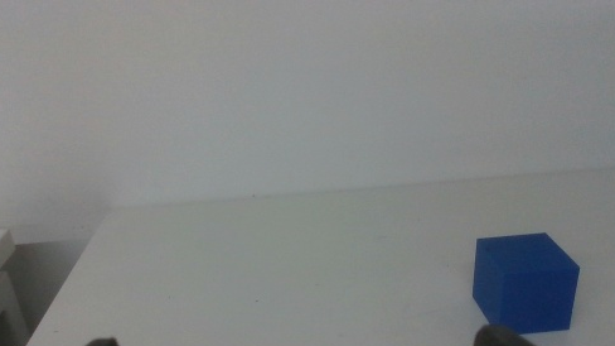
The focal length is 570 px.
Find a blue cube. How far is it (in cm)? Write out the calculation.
Pixel: (524, 283)
Endpoints: (474, 284), (577, 284)
Apparent size = 577 - 474 = 103 px
Real size ~ 7.1 cm
Distance = focal length * real size / apparent size = 570 * 7.1 / 103 = 39.3 cm
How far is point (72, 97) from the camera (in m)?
0.612
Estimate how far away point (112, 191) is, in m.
0.664
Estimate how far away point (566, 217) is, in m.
0.550
